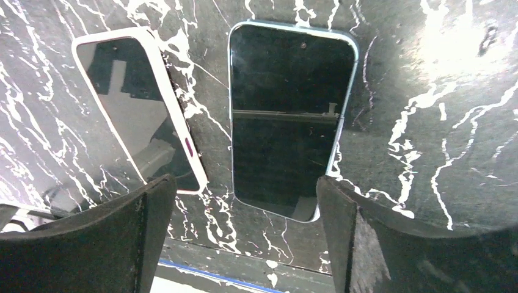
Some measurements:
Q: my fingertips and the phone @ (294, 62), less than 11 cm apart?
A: yes
